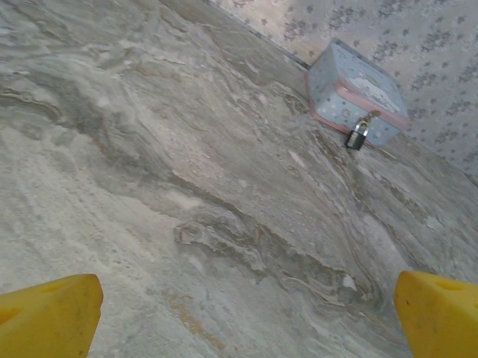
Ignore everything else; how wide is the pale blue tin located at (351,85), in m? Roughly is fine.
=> Approx. 0.20 m
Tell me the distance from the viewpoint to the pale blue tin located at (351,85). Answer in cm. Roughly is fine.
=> Approx. 47 cm
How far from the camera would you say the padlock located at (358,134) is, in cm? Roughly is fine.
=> Approx. 51 cm
